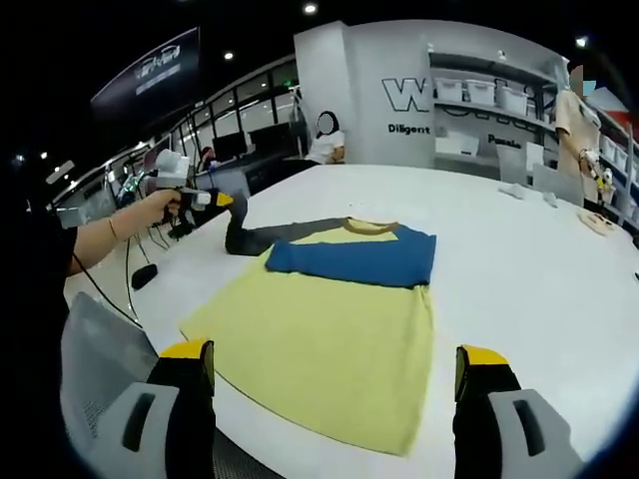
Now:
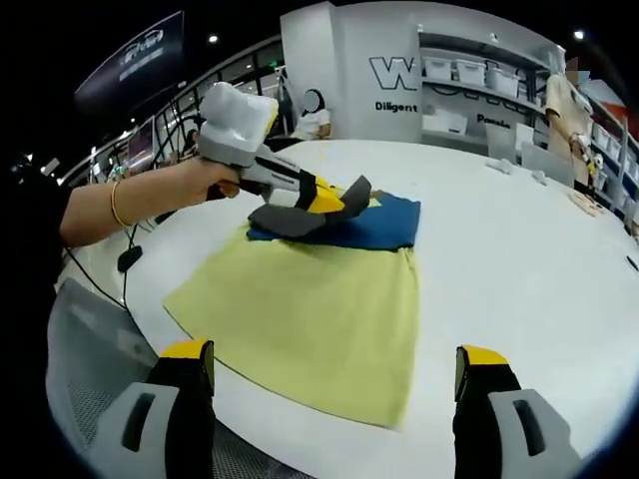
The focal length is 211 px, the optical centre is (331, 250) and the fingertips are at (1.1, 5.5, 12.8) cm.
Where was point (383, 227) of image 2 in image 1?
[400, 263]
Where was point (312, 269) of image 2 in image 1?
[328, 303]
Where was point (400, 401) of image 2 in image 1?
[411, 431]
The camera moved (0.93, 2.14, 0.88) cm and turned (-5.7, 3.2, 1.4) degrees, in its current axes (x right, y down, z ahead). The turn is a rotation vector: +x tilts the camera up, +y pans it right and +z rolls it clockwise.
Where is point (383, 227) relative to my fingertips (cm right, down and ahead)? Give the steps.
Same point in image 1: (400, 263)
Lens distortion: too large to triangulate
Depth by eye ≈ 35.1 cm
Right of the camera ≈ 9.0 cm
Down from the camera ≈ -4.0 cm
Offset = (right, down, depth) - fingertips = (9.0, -4.0, 35.1) - (1.1, 5.5, 12.8) = (7.9, -9.5, 22.3) cm
Is that point where the fingertips would close? no
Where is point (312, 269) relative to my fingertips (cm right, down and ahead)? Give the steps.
Same point in image 1: (328, 303)
Lens distortion: too large to triangulate
Depth by eye ≈ 29.6 cm
Right of the camera = (x - centre x) · depth / focal length = (312 - 331) · 29.6 / 211 = -2.7 cm
Down from the camera = (y - centre y) · depth / focal length = (269 - 250) · 29.6 / 211 = 2.7 cm
Offset = (right, down, depth) - fingertips = (-2.7, 2.7, 29.6) - (1.1, 5.5, 12.8) = (-3.8, -2.8, 16.8) cm
Is that point where the fingertips would close? no
